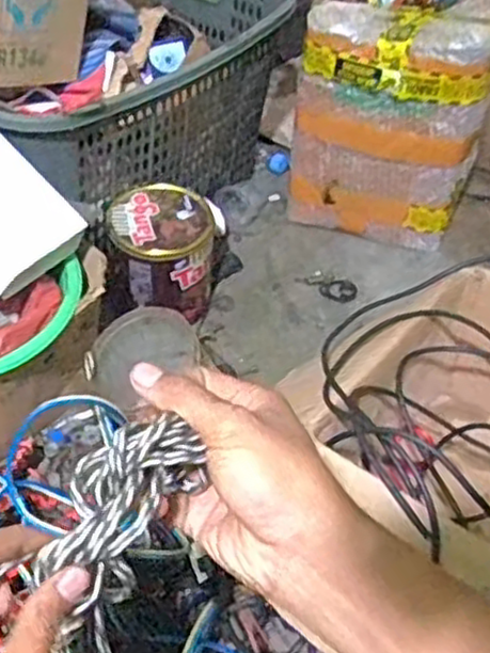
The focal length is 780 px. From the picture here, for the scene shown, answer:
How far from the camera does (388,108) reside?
3.471ft

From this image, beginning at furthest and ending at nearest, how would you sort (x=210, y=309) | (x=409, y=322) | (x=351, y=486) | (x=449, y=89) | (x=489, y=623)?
(x=210, y=309)
(x=449, y=89)
(x=409, y=322)
(x=351, y=486)
(x=489, y=623)

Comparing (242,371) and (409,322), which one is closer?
(409,322)

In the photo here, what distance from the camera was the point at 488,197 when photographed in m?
1.273

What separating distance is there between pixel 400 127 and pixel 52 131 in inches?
18.47

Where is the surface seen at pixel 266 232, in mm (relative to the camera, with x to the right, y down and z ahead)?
(33, -150, 1244)

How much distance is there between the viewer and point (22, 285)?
0.856 metres

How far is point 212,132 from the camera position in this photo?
114.6cm

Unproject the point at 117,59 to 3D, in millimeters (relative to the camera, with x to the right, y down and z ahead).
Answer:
(-165, -346, 1003)

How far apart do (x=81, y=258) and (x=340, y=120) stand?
430 millimetres

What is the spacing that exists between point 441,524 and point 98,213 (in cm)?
60.1

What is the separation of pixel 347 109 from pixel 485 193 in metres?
0.317

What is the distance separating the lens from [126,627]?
0.663 m

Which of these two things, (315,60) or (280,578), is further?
(315,60)

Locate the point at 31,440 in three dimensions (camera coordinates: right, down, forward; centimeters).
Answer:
(-26.5, 14.1, 94.7)

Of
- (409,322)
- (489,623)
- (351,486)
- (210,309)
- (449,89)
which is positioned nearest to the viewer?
(489,623)

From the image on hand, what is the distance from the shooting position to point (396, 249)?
1.206 meters

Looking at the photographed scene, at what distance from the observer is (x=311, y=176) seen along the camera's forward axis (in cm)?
119.0

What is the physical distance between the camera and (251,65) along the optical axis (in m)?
1.114

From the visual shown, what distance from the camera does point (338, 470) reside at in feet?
2.280

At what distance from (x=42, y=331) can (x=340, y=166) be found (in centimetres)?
54.0

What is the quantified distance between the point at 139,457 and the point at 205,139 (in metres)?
0.848

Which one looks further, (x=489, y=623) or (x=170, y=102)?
(x=170, y=102)
